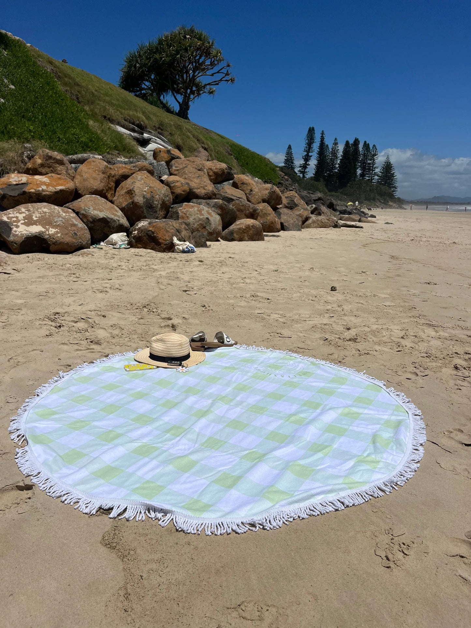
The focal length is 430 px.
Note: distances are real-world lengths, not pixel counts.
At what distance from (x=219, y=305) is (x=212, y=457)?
3.02 metres

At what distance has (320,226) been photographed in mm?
15992

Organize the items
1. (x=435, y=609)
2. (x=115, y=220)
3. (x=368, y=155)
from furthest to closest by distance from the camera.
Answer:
(x=368, y=155) > (x=115, y=220) > (x=435, y=609)

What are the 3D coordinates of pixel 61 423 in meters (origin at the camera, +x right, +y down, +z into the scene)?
(-1.06, 0.67, 2.61)

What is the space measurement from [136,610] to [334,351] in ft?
9.49

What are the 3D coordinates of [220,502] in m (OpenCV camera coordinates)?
(-0.07, 0.86, 1.96)

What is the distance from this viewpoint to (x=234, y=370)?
3.39 m

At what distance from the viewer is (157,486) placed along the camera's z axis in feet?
6.77

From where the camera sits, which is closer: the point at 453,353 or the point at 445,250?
the point at 453,353

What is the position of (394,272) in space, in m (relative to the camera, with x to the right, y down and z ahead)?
(2.78, -0.72, 7.46)

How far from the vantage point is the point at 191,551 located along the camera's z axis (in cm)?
173

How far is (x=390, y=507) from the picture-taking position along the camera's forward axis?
6.57ft

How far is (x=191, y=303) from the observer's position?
522 centimetres

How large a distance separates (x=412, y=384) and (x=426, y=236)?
1266 centimetres

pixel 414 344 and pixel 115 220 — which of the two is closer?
pixel 414 344

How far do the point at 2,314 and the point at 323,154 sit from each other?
77805 millimetres

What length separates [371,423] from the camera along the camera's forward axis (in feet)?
8.86

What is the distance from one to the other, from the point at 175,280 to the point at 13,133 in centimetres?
887

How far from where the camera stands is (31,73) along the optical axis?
51.8 feet

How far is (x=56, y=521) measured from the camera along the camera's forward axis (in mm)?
1875

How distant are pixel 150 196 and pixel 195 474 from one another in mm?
8150

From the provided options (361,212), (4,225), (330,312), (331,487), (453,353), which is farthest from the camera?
(361,212)

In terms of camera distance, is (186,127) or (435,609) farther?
(186,127)
